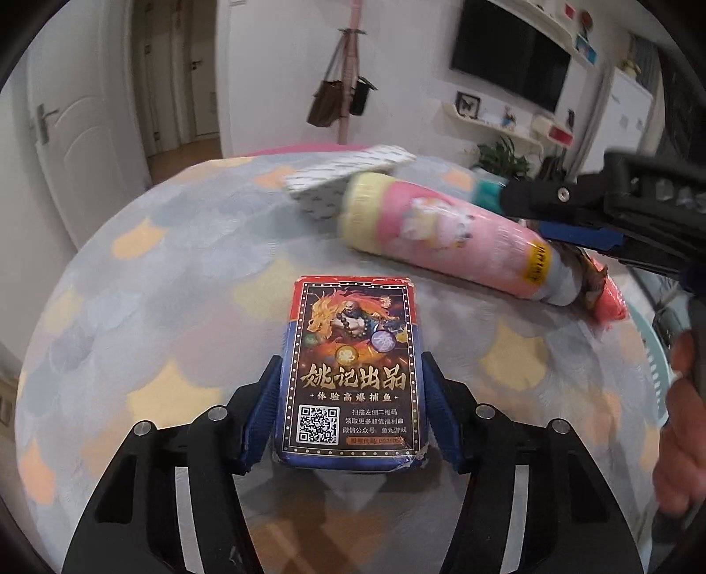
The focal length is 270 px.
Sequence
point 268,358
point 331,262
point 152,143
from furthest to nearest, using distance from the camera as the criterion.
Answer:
point 152,143
point 331,262
point 268,358

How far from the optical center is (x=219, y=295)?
0.516 feet

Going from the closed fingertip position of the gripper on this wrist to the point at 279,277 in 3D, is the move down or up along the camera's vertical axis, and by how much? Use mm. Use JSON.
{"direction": "up", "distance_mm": 44}

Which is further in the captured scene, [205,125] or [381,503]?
[205,125]

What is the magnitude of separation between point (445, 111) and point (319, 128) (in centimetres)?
83.9

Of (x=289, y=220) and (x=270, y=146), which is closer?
(x=289, y=220)

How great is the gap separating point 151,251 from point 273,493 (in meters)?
0.197

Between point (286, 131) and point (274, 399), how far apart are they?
1.702 metres

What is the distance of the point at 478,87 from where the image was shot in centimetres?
129.5

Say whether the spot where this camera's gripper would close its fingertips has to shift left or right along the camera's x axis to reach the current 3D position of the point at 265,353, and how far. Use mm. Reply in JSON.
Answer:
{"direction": "left", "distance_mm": 46}

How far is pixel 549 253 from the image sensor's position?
0.454ft

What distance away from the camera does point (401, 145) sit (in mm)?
1608

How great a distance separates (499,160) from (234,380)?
6.718 ft

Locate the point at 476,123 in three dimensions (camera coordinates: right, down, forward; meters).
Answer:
(0.829, -1.140, 1.429)

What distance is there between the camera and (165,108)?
6.113 ft

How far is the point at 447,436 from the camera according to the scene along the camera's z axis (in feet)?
0.252

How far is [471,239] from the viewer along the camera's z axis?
0.145 metres

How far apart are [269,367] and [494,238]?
0.456 feet

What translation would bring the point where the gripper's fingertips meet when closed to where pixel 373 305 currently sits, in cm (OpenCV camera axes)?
(1.0, -2.9, 0.1)

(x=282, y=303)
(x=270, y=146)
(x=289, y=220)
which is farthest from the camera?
(x=270, y=146)

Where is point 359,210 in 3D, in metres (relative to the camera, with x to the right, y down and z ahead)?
(0.004, -0.047, 0.149)

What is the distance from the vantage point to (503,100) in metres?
1.371

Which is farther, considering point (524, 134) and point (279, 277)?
point (524, 134)

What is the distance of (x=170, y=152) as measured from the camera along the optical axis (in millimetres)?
2142

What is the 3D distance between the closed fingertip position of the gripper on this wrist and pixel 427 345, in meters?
0.047

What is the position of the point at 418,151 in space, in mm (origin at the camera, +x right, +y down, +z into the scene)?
(451, -974, 1657)
